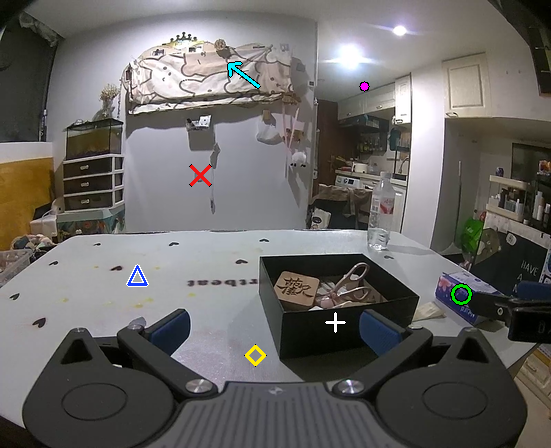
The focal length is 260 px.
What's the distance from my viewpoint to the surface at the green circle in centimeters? 37.0 cm
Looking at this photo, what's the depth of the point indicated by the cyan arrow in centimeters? 116.5 cm
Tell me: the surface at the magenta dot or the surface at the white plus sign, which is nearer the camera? The surface at the white plus sign
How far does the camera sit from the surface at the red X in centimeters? 139.3 cm
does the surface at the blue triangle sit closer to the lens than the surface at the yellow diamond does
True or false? False
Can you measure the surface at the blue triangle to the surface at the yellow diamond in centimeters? 32.5 cm
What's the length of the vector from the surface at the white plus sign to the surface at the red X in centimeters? 131.9 cm
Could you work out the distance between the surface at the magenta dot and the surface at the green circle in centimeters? 290.0 cm
